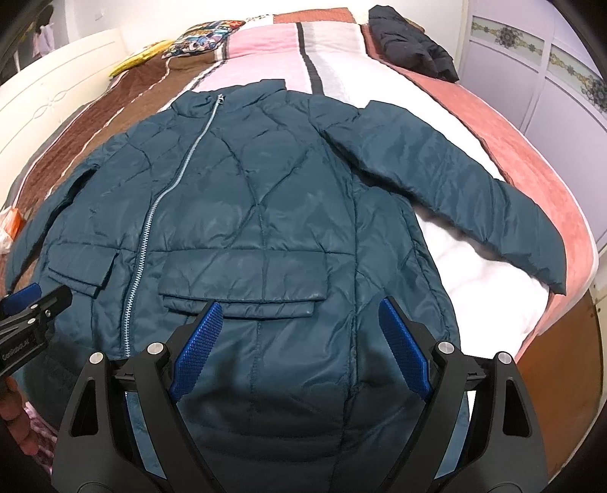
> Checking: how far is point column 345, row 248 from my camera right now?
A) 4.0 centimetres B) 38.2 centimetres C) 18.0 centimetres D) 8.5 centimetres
C)
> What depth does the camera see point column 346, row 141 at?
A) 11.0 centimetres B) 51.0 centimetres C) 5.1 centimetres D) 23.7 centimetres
D)
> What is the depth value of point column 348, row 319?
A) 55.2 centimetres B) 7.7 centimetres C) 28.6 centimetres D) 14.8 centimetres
D)
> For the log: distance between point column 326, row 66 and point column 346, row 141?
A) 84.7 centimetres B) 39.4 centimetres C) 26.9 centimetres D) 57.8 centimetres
D)
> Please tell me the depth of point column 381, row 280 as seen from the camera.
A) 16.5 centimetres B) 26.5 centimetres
A)
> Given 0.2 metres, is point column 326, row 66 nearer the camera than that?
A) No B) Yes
A)
